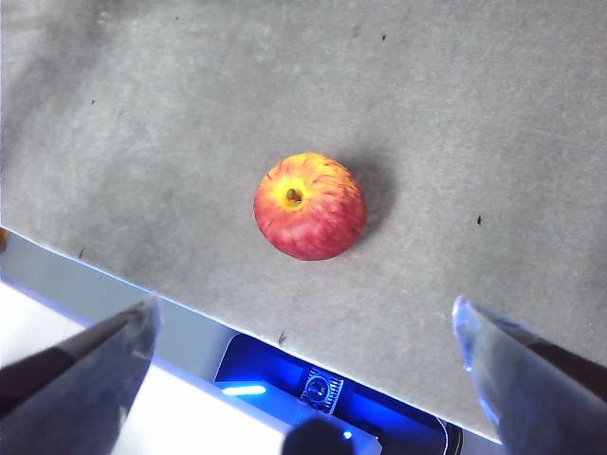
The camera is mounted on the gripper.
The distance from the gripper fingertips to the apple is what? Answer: 0.133 meters
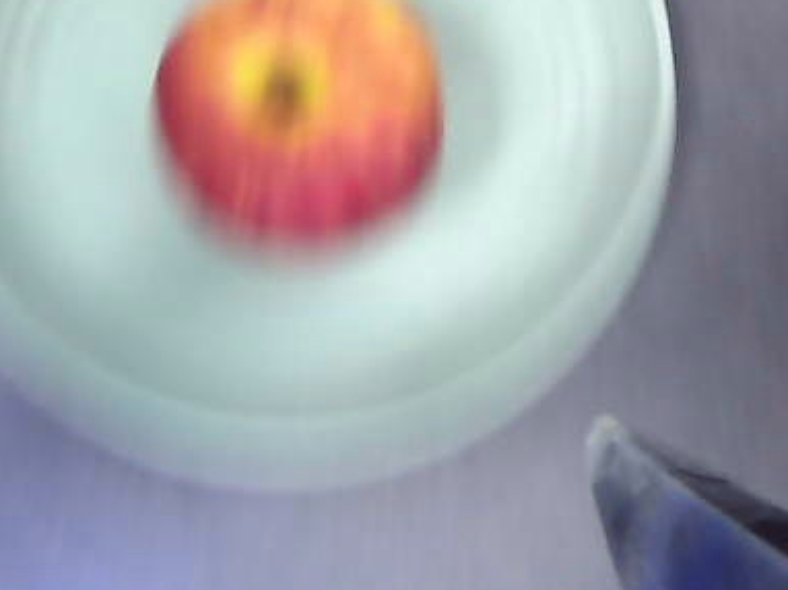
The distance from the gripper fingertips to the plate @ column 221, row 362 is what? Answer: 0.135 meters
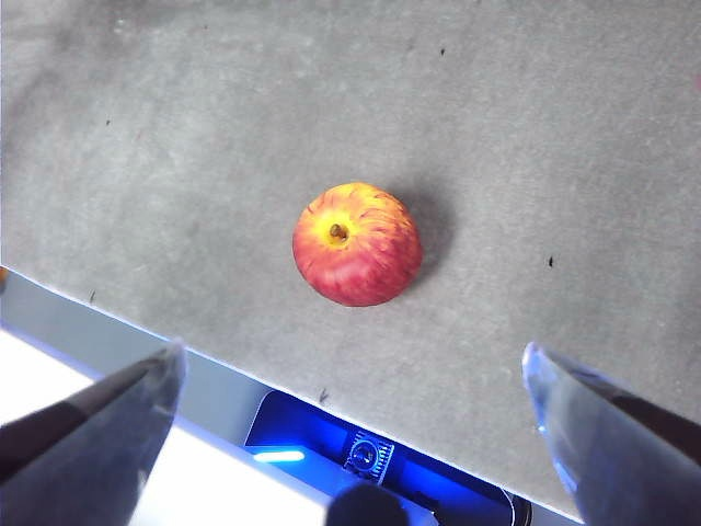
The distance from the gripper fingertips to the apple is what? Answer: 0.133 meters
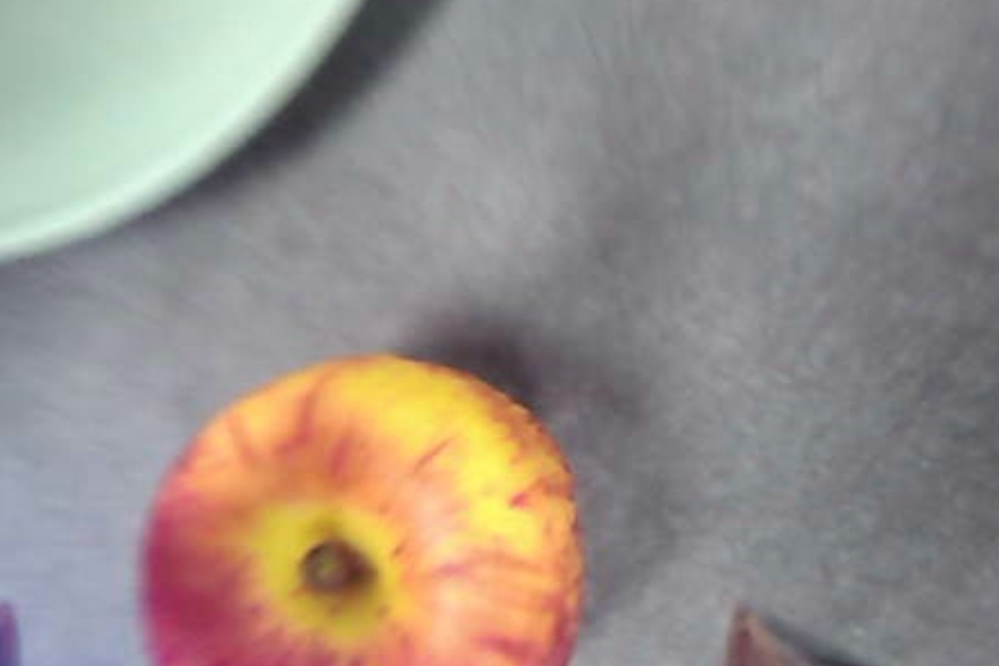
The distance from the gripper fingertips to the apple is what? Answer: 0.014 meters
